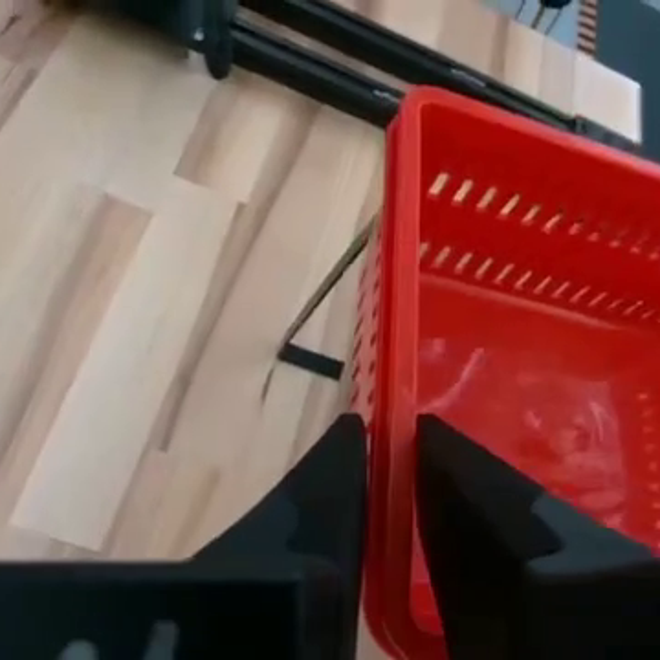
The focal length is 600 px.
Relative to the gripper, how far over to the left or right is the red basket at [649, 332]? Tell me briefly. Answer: 10.9 centimetres right, approximately.
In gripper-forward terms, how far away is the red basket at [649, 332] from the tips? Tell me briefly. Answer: 11.7 centimetres.
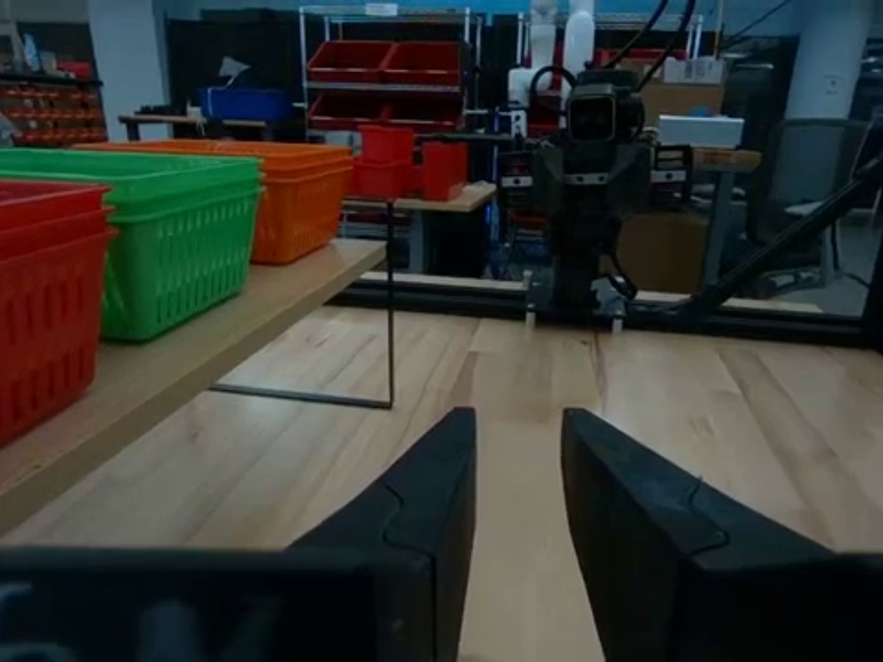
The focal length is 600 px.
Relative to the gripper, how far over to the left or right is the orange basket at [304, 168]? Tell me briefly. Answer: 12.1 centimetres left, approximately.
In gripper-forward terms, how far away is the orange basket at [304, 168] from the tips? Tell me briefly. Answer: 30.2 centimetres.
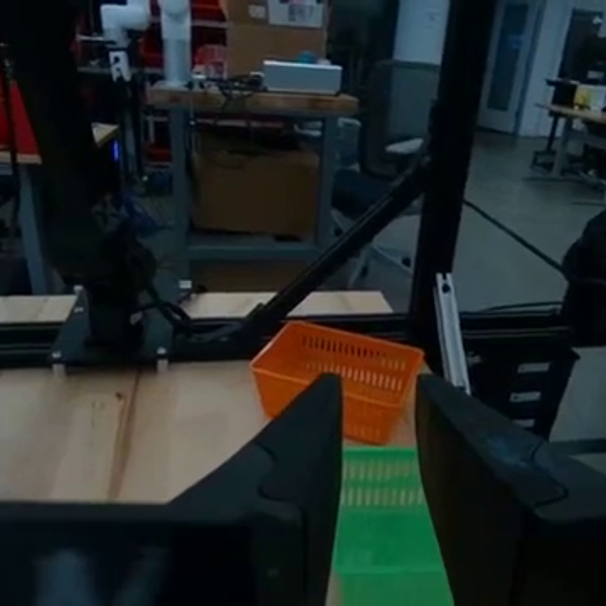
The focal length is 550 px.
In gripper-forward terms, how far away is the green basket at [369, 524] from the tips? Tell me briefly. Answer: 26.3 centimetres.
